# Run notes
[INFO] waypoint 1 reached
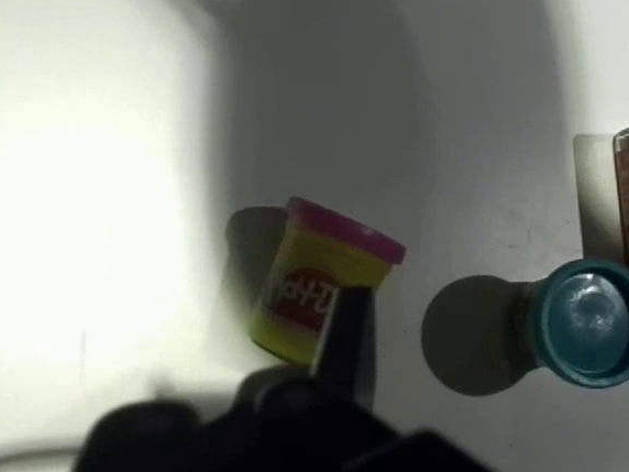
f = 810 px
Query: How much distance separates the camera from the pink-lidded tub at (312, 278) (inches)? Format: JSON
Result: {"answer_in": 11.9}
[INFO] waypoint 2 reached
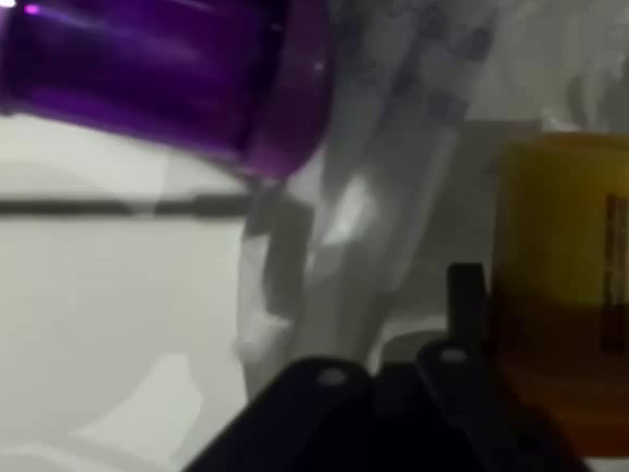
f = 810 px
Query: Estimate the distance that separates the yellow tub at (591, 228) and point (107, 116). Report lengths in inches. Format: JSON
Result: {"answer_in": 3.5}
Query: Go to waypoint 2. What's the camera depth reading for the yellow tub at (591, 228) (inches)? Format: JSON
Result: {"answer_in": 5.6}
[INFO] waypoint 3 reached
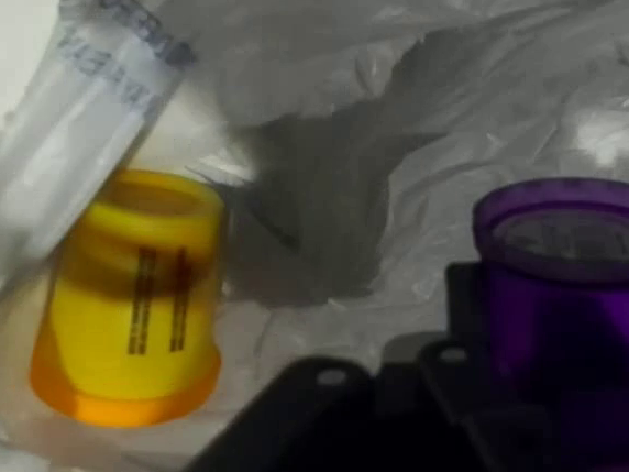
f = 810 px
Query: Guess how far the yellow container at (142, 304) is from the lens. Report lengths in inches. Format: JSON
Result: {"answer_in": 8.5}
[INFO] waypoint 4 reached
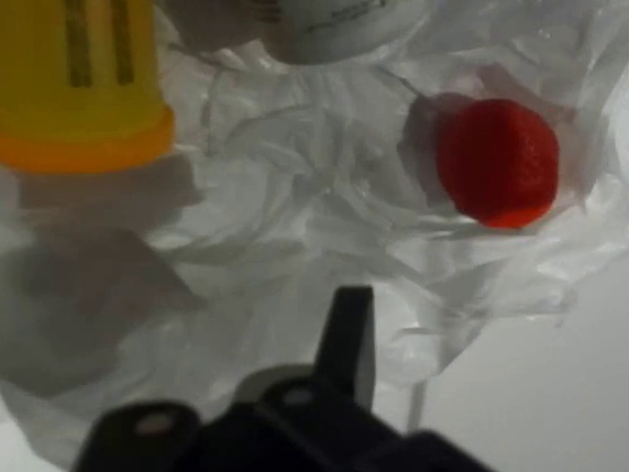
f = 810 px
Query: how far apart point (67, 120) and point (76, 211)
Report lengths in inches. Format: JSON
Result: {"answer_in": 1.8}
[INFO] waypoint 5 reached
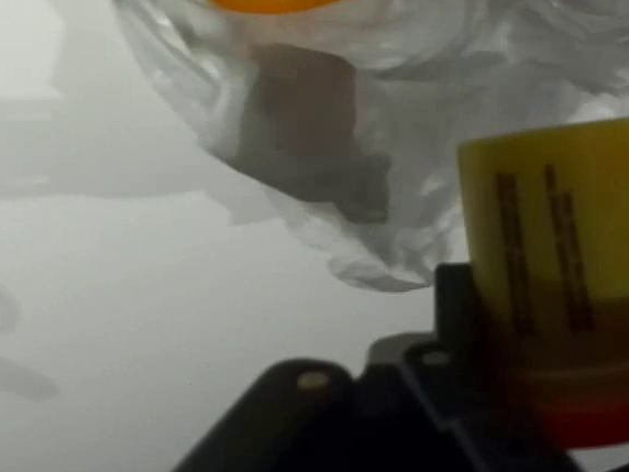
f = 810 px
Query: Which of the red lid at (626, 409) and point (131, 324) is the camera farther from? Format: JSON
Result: {"answer": "point (131, 324)"}
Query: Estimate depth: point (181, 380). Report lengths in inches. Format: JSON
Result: {"answer_in": 17.2}
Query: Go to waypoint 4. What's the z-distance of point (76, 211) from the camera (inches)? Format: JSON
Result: {"answer_in": 9.2}
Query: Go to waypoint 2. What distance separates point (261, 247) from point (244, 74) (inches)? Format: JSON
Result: {"answer_in": 2.8}
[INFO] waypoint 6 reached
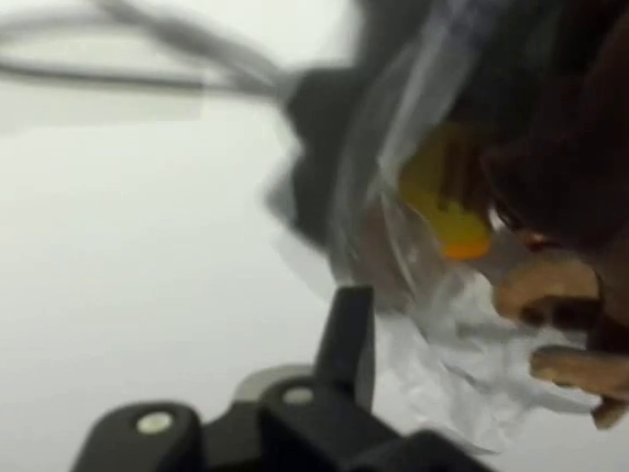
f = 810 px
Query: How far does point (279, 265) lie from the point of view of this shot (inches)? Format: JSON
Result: {"answer_in": 16.0}
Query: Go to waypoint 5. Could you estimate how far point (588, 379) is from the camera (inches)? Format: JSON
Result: {"answer_in": 5.2}
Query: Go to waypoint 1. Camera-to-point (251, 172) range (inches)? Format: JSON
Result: {"answer_in": 13.5}
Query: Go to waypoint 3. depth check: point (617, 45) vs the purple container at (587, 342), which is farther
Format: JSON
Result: {"answer": "point (617, 45)"}
